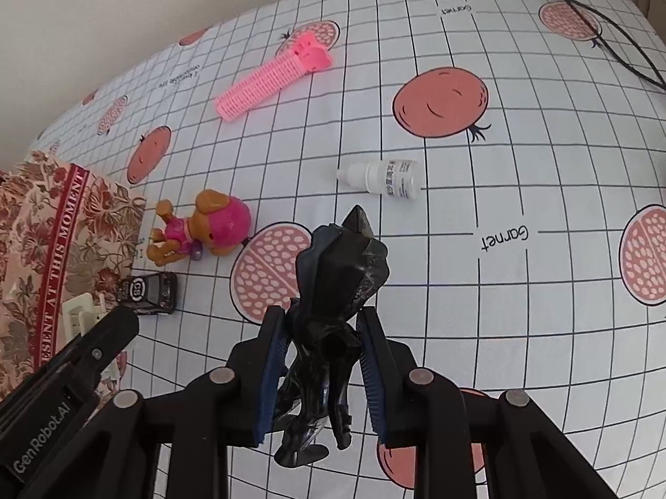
Q1. Which of the glossy black figurine at (341, 269) and the small white bottle is at the front, depth-wise?
A1. The glossy black figurine.

Q2. Measure how far the small white bottle at (388, 176) and the pink comb-like stick at (306, 55) are from each other.
A2. 13.5cm.

Q3. How wide does the small white bottle measure?
A3. 2.0cm.

Q4. How far away from the viewer does the pink comb-like stick sit?
A4. 23.5cm.

